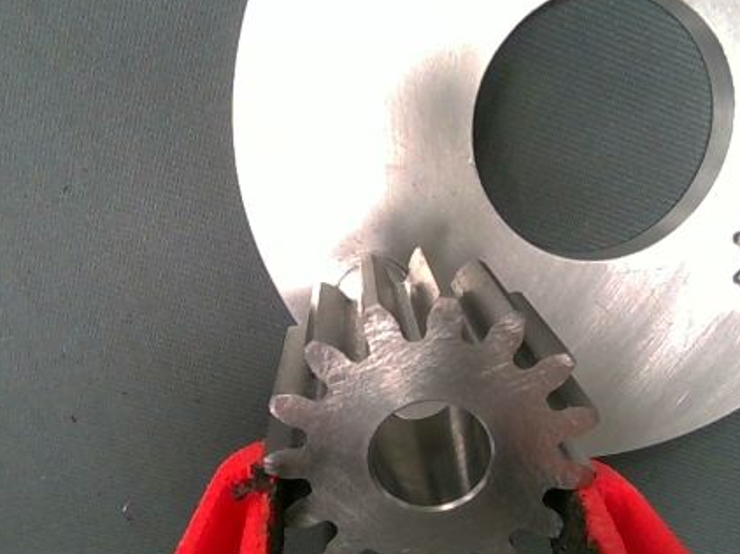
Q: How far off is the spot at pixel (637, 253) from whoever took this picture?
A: Around 14.2 cm.
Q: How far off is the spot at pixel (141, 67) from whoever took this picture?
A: Around 13.0 cm.
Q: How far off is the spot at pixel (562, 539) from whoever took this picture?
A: Around 8.4 cm.
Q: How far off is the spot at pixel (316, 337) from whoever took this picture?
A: Around 8.1 cm.
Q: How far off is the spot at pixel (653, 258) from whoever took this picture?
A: Around 14.2 cm.
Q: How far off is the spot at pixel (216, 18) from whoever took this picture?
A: Around 12.8 cm.
